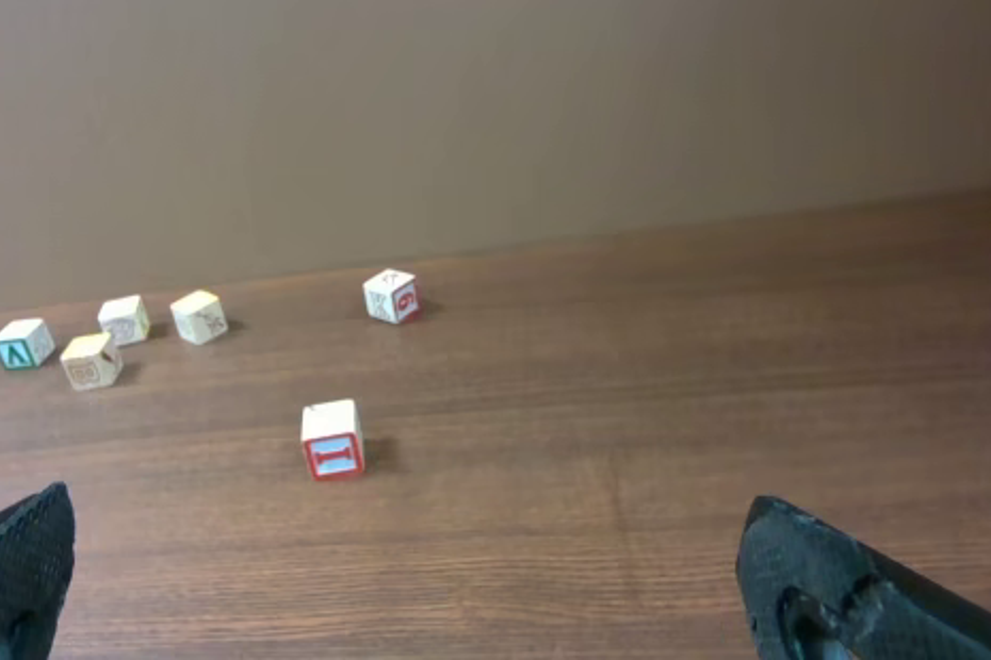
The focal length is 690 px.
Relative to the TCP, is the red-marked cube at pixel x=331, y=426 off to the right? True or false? False.
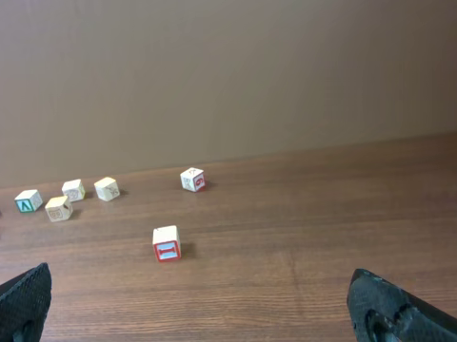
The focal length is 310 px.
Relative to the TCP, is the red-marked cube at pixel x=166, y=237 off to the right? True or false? False.
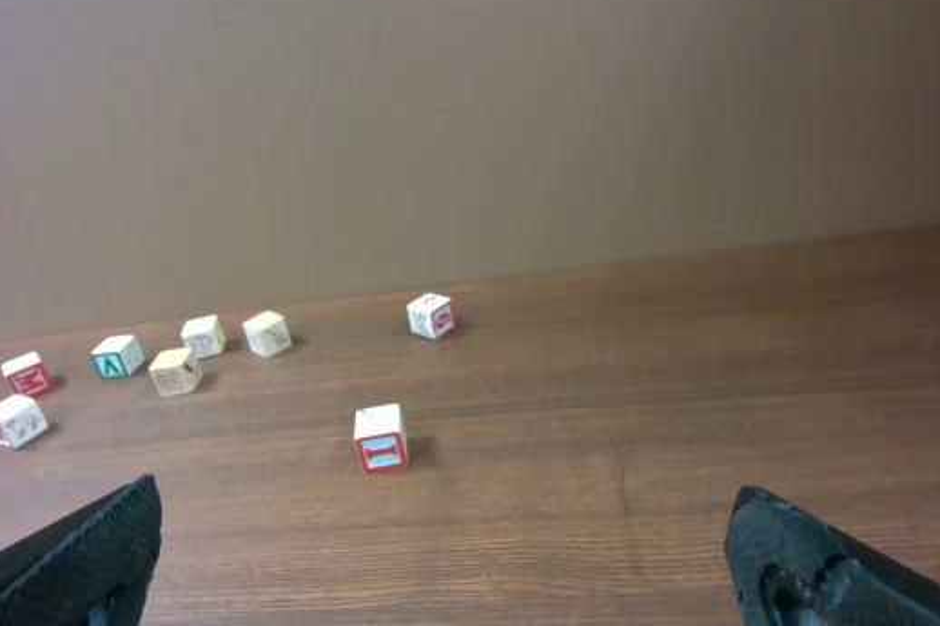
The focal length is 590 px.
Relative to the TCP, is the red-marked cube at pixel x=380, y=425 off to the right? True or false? False.
